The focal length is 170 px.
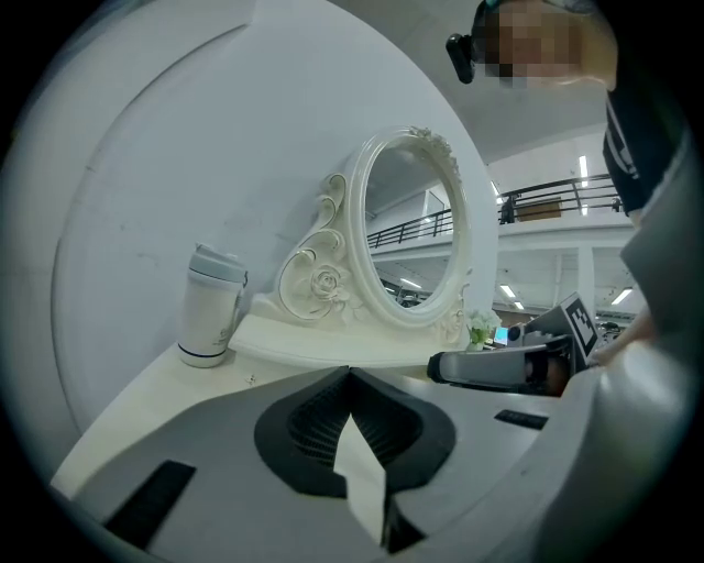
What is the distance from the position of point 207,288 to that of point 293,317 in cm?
15.4

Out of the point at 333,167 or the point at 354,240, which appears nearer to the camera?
the point at 354,240

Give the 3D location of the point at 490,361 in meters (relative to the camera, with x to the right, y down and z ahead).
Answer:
(0.108, 0.063, 0.100)

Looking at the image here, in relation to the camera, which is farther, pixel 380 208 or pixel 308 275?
pixel 380 208

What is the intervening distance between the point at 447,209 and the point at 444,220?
53mm

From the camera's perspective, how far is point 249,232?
30.2cm

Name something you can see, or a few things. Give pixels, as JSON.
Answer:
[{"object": "mirror", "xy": [411, 247]}]

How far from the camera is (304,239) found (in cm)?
31.1

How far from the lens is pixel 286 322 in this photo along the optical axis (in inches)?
11.63

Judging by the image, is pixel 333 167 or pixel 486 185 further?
pixel 486 185

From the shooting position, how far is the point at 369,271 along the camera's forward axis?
35.8 centimetres

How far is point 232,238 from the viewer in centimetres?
28.8

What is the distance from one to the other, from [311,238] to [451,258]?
0.553 metres

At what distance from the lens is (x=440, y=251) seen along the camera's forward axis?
0.599 metres

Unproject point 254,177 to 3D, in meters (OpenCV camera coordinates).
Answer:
(-0.212, -0.226, 0.297)

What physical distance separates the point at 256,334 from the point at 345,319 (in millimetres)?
194

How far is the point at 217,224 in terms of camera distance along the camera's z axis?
270 millimetres

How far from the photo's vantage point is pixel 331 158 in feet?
1.226
